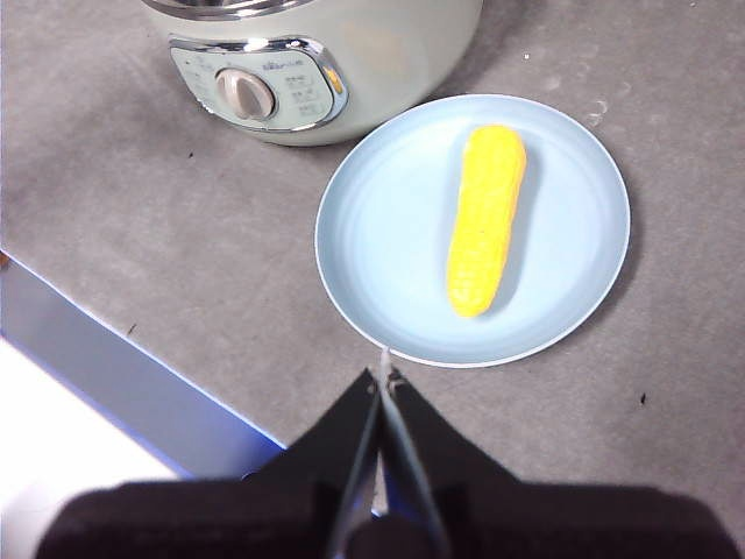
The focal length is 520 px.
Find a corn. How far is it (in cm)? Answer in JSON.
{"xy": [485, 220], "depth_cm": 32.2}
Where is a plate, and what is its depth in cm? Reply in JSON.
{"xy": [384, 233], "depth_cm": 36.9}
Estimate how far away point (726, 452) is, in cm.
27.1
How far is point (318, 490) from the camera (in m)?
0.058
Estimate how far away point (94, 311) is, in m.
0.408
